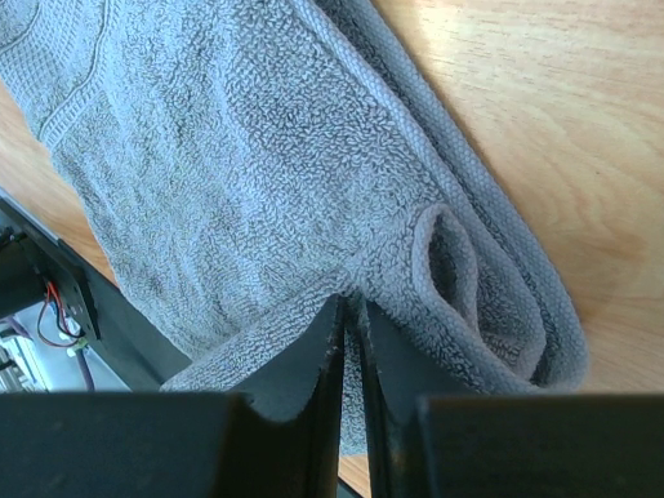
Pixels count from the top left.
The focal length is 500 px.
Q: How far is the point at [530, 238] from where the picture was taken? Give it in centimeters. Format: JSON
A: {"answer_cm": 12}
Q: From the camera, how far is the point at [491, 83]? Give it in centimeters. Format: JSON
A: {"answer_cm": 11}
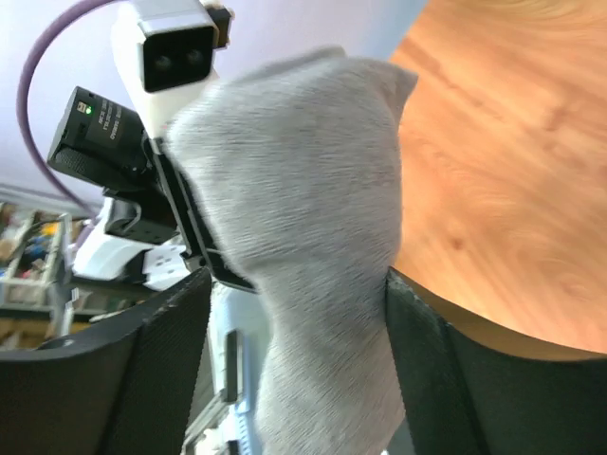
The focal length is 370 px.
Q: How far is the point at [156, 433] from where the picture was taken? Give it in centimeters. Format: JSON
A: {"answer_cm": 9}
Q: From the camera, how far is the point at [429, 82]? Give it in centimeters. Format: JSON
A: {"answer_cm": 54}
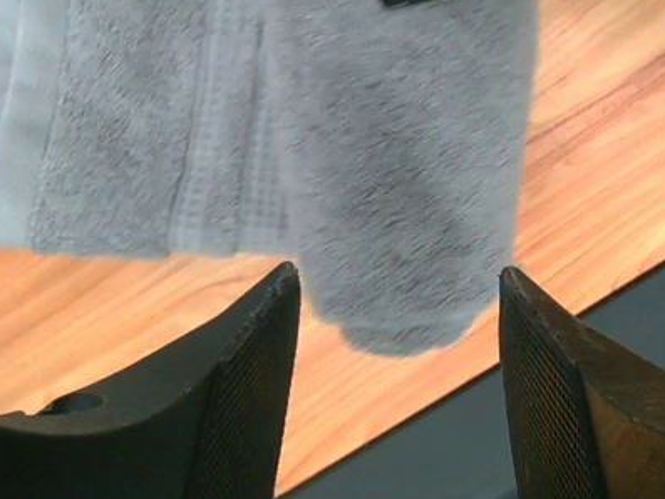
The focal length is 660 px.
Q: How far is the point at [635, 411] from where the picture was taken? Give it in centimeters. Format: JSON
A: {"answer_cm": 7}
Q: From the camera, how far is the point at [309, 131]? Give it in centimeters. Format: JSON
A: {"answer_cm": 17}
